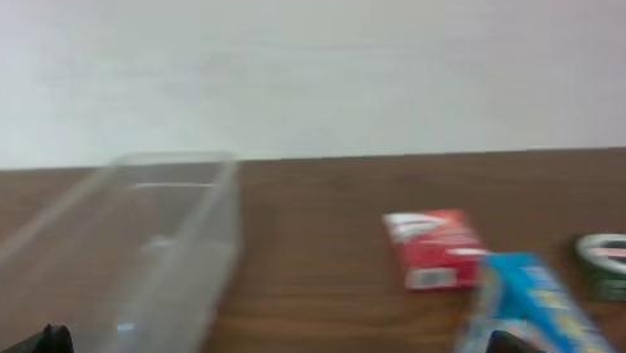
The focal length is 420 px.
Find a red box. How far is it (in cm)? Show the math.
Position in the image: (435, 250)
Opposite edges: (396, 252), (484, 246)
Size in pixels = √((484 − 396)² + (252 − 246)²) = 88 px
True size ≈ 7.0 cm
Distance from the camera = focal length × true size ÷ size in pixels = 420 × 7.0 ÷ 88 = 33.4 cm
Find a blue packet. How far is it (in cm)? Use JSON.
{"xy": [543, 334], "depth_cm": 18.1}
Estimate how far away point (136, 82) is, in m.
0.578
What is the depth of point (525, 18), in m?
0.482
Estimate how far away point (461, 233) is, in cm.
35.6
